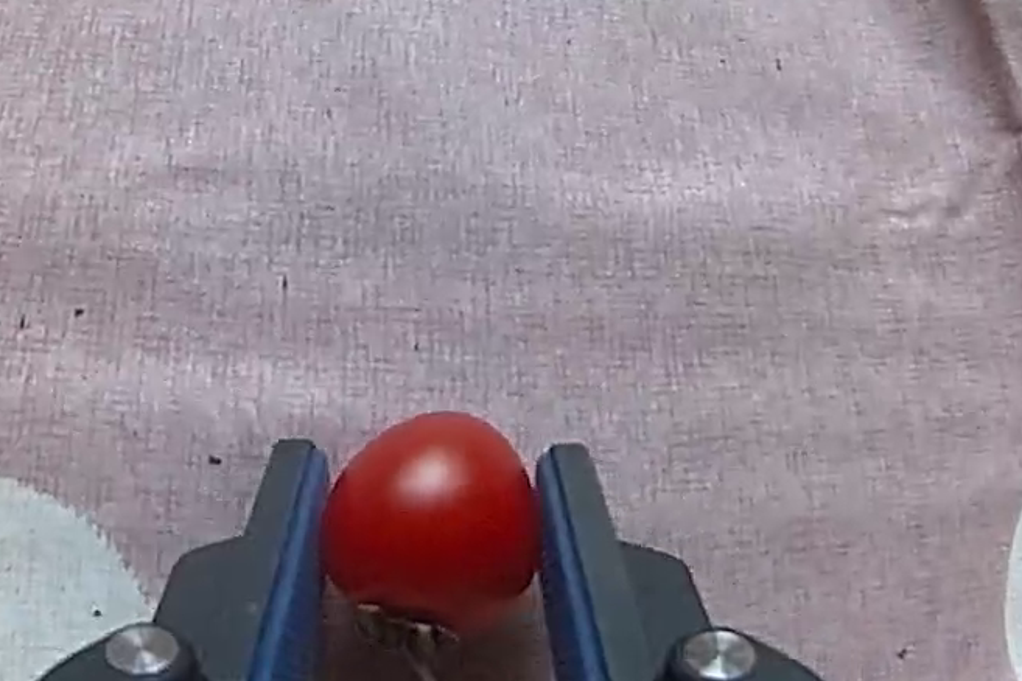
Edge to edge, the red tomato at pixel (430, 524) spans 28 mm.
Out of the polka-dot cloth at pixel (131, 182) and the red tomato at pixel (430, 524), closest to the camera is the red tomato.
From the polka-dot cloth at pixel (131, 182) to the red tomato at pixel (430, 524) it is 72 mm.
